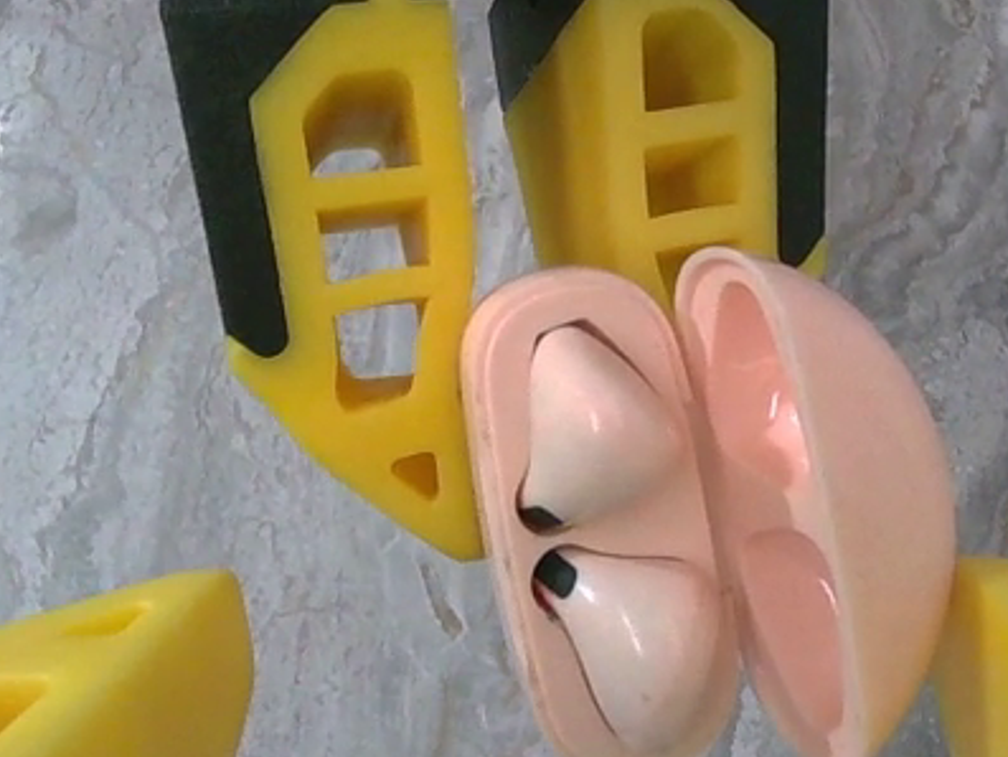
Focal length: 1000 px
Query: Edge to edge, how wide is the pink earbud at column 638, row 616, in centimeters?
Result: Close to 1.3 centimeters.
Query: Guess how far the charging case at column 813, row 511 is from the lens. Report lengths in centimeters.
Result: I'd say 8.2 centimeters.
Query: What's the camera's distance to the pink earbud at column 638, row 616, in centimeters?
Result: About 8.7 centimeters.
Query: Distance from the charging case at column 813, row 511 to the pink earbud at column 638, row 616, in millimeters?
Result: Roughly 19 millimeters in a straight line.
